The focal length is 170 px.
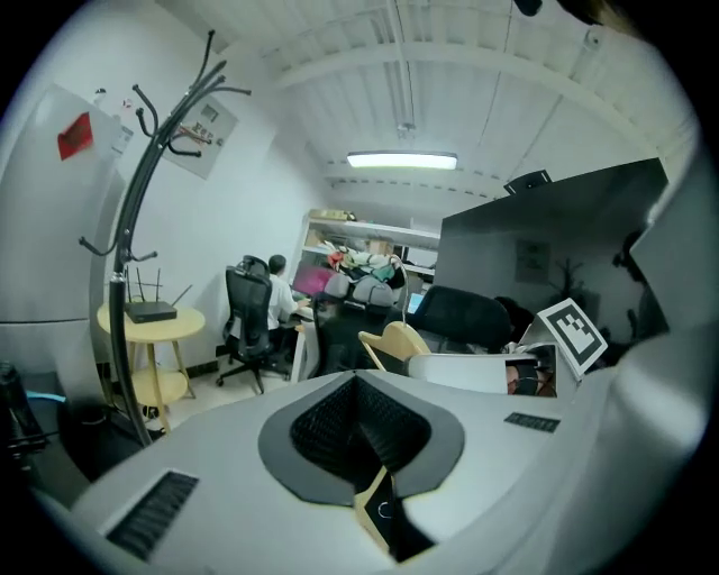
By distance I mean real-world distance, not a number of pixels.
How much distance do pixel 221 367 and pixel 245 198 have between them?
1.62m

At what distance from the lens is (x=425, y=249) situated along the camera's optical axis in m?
2.40

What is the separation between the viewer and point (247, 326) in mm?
1154

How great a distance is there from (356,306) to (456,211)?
8.430ft

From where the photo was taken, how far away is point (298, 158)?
1.87 m

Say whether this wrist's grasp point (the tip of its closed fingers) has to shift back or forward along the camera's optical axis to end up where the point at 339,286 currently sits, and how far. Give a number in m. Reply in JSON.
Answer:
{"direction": "forward", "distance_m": 0.537}

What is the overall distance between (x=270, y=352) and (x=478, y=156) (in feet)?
9.98

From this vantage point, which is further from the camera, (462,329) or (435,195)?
(435,195)

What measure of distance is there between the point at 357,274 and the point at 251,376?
1.54m

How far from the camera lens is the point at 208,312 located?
1134mm

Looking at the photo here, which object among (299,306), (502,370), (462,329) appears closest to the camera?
(502,370)

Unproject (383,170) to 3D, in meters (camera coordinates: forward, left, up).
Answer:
(2.386, -0.429, 1.780)

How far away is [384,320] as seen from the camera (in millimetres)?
659

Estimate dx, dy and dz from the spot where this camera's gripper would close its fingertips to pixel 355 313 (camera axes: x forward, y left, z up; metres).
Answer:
(0.617, 0.013, -0.085)

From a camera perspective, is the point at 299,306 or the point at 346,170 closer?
the point at 299,306

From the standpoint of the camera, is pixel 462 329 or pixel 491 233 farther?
pixel 491 233

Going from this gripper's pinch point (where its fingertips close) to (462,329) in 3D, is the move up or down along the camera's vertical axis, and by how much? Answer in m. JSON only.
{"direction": "down", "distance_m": 0.113}

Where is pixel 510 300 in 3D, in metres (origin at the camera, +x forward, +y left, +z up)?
(0.566, -0.647, -0.078)

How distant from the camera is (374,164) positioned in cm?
169.4

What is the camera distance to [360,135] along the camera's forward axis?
1.77 metres

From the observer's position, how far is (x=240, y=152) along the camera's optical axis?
3.378 feet

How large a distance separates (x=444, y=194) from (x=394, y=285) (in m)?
2.54

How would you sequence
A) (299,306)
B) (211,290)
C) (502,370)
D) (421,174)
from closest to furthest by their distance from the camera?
(502,370), (211,290), (299,306), (421,174)

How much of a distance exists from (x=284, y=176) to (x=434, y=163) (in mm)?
1663

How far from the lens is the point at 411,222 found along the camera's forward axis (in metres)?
3.08

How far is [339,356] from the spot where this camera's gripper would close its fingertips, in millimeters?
804

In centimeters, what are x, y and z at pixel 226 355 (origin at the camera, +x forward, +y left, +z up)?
(148.3, 140.8, -79.7)
